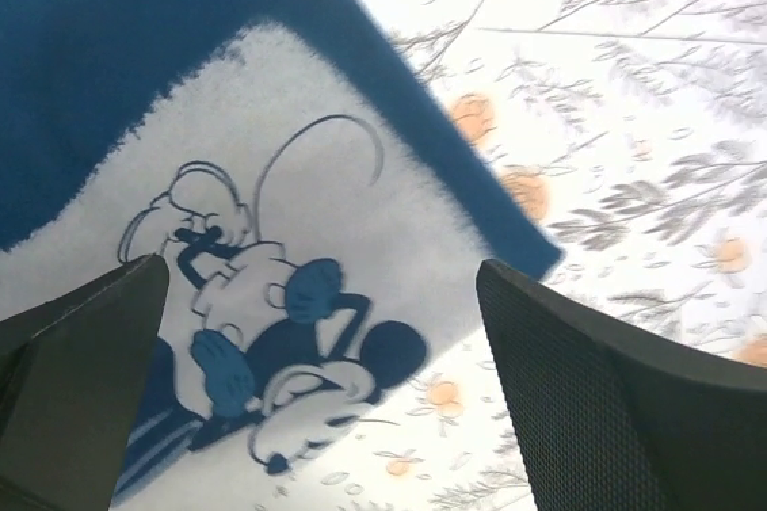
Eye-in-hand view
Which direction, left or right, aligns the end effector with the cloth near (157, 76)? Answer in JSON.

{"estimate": "left"}

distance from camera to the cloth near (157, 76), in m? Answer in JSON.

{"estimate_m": 0.176}

